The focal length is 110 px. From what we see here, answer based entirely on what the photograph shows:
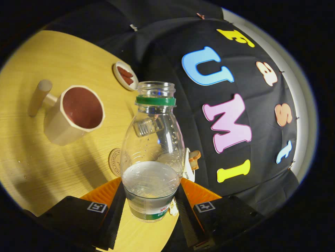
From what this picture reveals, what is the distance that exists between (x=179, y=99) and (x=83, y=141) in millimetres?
575

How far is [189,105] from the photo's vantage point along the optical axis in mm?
656

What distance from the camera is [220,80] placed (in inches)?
24.07

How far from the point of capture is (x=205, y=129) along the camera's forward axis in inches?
25.79

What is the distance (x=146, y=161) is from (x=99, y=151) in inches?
7.41

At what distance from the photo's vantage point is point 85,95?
128 mm

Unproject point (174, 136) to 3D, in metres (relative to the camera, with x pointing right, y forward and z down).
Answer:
(0.005, 0.095, 0.010)

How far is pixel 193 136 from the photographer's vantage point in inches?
26.34

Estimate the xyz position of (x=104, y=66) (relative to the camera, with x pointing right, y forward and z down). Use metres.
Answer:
(-0.298, 0.435, -0.350)

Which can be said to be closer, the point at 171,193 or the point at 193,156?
the point at 171,193

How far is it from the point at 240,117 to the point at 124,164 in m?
0.736

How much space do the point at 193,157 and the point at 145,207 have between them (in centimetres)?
33.1

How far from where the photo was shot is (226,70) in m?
0.597

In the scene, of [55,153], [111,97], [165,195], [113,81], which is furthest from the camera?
[113,81]

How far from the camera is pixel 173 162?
9.4 cm

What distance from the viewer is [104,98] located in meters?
0.338

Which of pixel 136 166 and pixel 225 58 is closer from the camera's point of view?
pixel 136 166
